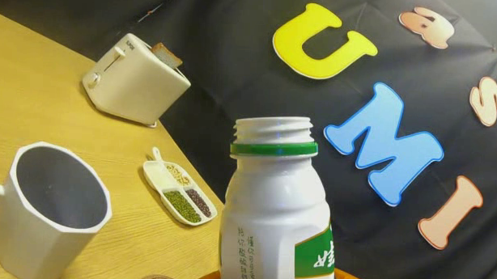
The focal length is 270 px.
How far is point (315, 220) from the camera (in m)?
0.100
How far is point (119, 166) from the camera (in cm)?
38.8
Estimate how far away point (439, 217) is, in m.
0.726
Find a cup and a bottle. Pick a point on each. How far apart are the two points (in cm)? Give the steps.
Cup: at (58, 232), depth ≈ 10.3 cm
Bottle: at (273, 236), depth ≈ 9.4 cm
Gap in the image plane ≈ 12.0 cm
Depth gap = 10.3 − 9.4 = 0.9 cm
Total distance = √(gap in the image plane² + depth gap²) = √(12.0² + 0.9²) = 12.0 cm
